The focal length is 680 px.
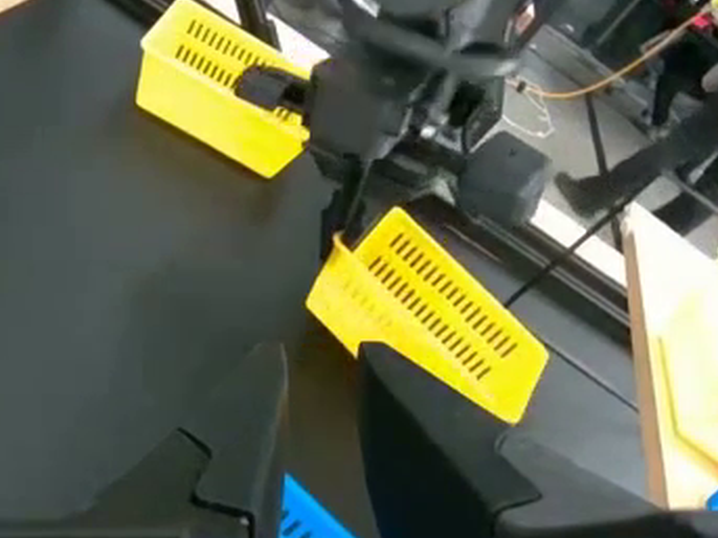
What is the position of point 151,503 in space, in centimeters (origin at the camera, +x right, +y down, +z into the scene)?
(-1.8, 2.0, 5.8)

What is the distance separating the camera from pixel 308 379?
445mm

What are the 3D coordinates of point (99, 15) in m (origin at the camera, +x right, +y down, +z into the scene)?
(-0.236, -0.231, 0.594)

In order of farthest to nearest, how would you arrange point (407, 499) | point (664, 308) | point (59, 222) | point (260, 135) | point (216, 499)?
1. point (260, 135)
2. point (664, 308)
3. point (59, 222)
4. point (407, 499)
5. point (216, 499)

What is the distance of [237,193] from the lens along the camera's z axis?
533mm

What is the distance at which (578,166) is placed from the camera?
3388 mm

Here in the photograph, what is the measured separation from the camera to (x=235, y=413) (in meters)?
0.078

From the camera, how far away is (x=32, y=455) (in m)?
0.307

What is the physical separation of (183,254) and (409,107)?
19.4 cm

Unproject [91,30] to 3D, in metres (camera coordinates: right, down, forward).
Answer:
(-0.234, -0.209, 0.570)

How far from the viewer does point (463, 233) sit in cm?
69.0

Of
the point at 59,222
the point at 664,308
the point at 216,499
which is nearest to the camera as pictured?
the point at 216,499

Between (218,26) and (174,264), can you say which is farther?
(218,26)

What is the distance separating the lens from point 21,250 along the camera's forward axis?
379 mm

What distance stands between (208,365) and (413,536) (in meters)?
0.337

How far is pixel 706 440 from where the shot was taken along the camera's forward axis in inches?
13.72

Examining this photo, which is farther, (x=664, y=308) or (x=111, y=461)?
(x=664, y=308)

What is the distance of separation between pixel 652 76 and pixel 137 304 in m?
3.951

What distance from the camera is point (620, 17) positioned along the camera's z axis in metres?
3.999

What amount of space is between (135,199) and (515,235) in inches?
16.25

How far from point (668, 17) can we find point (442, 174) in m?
3.905

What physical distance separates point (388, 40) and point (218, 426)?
0.276 meters

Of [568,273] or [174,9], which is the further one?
[568,273]
